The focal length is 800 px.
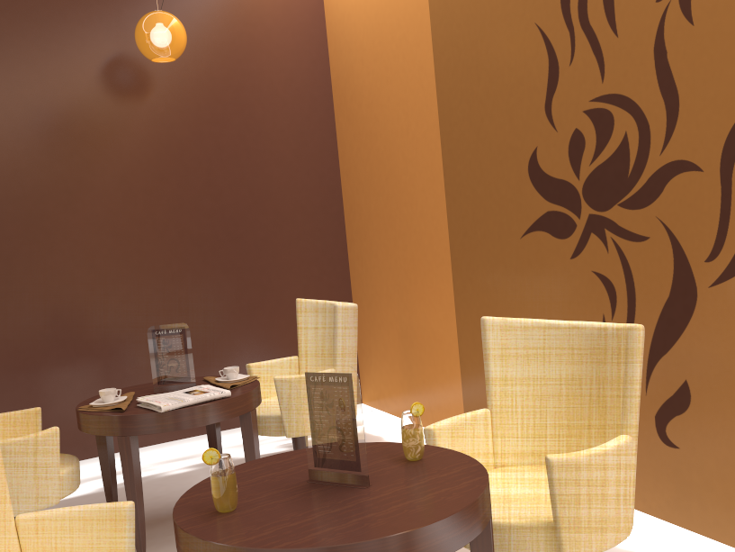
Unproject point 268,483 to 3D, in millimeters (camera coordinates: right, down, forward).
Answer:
(-286, 600, 2308)

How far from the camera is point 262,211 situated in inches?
223

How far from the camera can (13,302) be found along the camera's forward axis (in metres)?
4.92

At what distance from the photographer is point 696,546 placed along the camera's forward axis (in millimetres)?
3147

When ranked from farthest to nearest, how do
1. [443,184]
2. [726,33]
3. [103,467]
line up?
[443,184] → [103,467] → [726,33]

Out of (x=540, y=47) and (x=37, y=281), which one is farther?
(x=37, y=281)

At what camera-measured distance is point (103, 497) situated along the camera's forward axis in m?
4.61

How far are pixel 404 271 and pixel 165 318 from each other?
1.63 meters

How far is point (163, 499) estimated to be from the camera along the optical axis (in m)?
4.46

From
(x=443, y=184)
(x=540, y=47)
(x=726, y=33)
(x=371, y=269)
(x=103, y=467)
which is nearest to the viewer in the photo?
(x=726, y=33)

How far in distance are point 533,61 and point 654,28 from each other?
2.47 feet

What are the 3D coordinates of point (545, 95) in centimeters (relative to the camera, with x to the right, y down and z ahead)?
(81, -81, 361)

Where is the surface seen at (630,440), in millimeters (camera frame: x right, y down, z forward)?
(806, 505, 2413)

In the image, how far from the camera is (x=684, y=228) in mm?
2938

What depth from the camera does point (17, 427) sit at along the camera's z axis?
3.87m

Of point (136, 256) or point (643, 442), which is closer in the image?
point (643, 442)

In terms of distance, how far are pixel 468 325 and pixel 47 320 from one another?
2.61 meters

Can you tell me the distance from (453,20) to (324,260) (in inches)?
85.5

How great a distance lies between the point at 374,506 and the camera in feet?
6.63

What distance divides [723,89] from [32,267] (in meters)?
4.02

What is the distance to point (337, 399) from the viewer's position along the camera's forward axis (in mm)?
2214

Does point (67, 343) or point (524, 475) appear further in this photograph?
point (67, 343)

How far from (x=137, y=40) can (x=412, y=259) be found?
207cm
